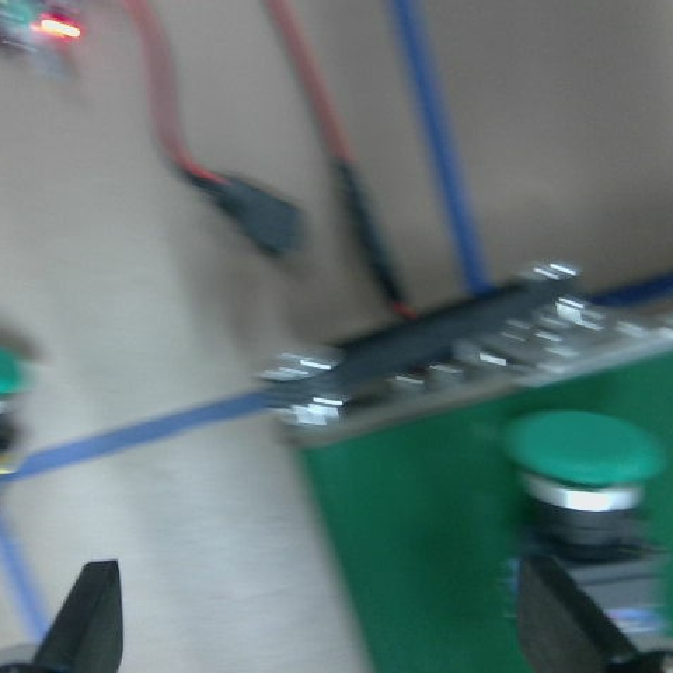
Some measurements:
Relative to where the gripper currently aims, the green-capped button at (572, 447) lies 8.8 centimeters right and 1.6 centimeters up.
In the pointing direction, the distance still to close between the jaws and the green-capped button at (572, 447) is 5.3 centimeters.
